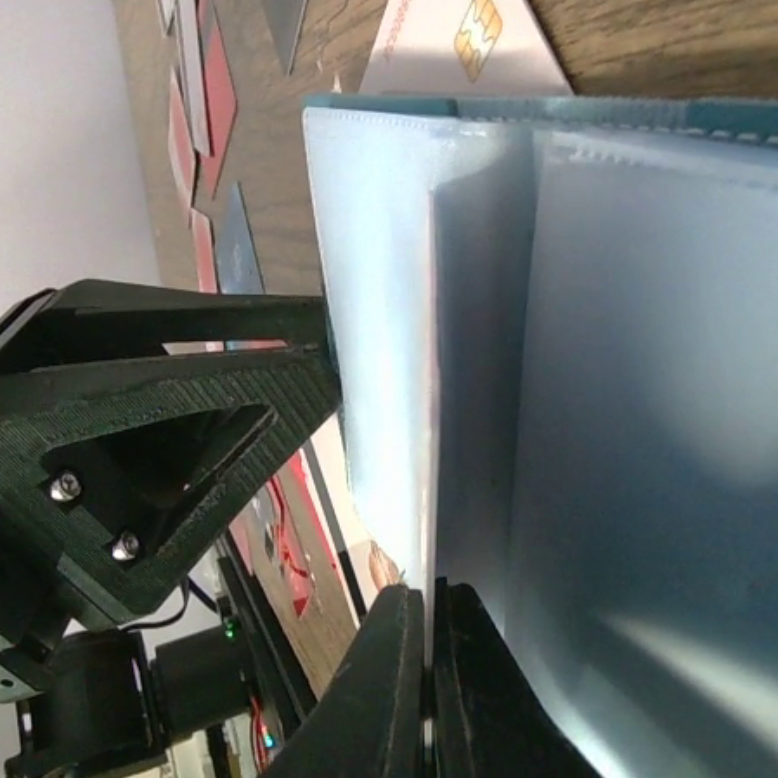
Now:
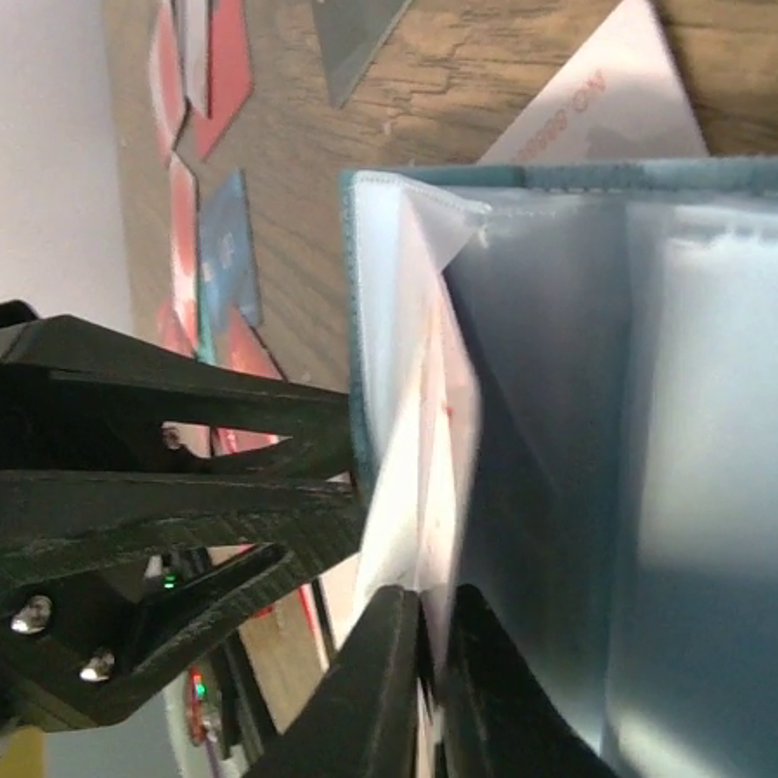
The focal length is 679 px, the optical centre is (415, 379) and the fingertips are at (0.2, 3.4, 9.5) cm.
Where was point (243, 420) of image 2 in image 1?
[232, 328]
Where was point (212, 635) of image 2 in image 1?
[220, 512]
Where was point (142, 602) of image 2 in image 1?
[165, 508]
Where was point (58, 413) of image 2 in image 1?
[88, 345]
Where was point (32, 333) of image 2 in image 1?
[59, 294]
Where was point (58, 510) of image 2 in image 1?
[78, 383]
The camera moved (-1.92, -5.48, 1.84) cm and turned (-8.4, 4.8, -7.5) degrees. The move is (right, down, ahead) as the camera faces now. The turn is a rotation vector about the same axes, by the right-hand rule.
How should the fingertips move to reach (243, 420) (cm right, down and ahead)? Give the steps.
Same point in image 1: (232, 328)
Lens distortion: small
With the camera's turn undone = (232, 328) rotated by (8.4, -4.8, 7.5) degrees = (179, 195)
Parallax in y = 195 - 420 = -225 px
Pixels from centre = 195 - 379 = -184 px
Depth = (focal length × move down - pixels from centre × move ahead) / parallax = (679 × (-5.48) - (-184) × 1.84) / (-225) = (-3720.92 - (-338.56)) / (-225) = -3382.36 / (-225) = 15.0 cm
Right of the camera = (x - centre x) × depth / focal length = (243 - 415) × 15.0 / 679 = -3.8 cm
Down from the camera = (y - centre y) × depth / focal length = (420 - 379) × 15.0 / 679 = 0.9 cm
From the fingertips = (right, down, depth) - fingertips = (-3.8, 0.9, 15.0) - (0.2, 3.4, 9.5) = (-4.0, -2.5, 5.5) cm
Between the fingers? no
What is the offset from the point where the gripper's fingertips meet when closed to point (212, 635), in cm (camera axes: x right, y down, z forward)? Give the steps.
Same point in image 1: (220, 512)
Lens distortion: small
With the camera's turn undone = (220, 512) rotated by (8.4, -4.8, 7.5) degrees = (151, 383)
Parallax in y = 383 - 635 = -252 px
Pixels from centre = 383 - 379 = 4 px
Depth = (focal length × move down - pixels from centre × move ahead) / parallax = (679 × (-5.48) - 4 × 1.84) / (-252) = (-3720.92 - 7.36) / (-252) = -3728.28 / (-252) = 14.8 cm
Right of the camera = (x - centre x) × depth / focal length = (212 - 415) × 14.8 / 679 = -4.4 cm
Down from the camera = (y - centre y) × depth / focal length = (635 - 379) × 14.8 / 679 = 5.6 cm
From the fingertips = (right, down, depth) - fingertips = (-4.4, 5.6, 14.8) - (0.2, 3.4, 9.5) = (-4.6, 2.2, 5.3) cm
Between the fingers? no
